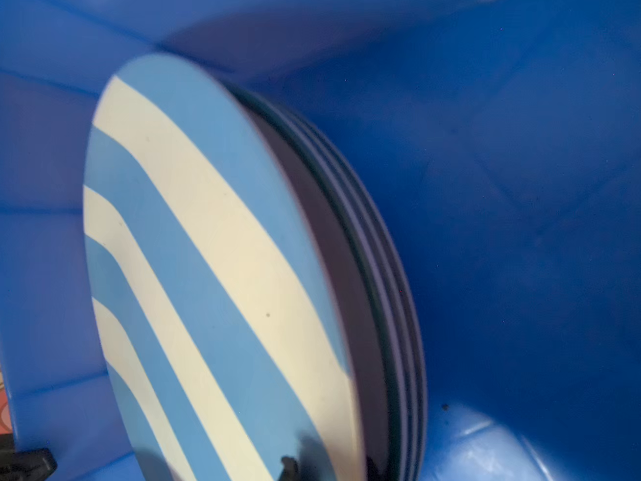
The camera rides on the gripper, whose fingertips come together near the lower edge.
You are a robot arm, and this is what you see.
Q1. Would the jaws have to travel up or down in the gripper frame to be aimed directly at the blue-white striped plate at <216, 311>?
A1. up

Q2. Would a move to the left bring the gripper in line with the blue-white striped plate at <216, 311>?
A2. yes

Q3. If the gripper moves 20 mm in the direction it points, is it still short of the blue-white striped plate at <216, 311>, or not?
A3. yes

